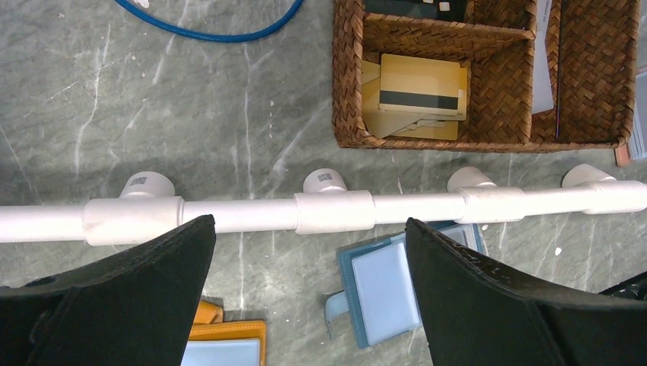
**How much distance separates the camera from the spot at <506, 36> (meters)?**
0.273

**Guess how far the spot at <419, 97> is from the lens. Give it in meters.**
0.327

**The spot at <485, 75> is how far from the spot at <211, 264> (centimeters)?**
32.2

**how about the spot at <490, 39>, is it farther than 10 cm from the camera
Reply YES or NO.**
YES

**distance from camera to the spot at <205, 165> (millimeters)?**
297

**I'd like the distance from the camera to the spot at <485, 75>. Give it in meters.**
0.324

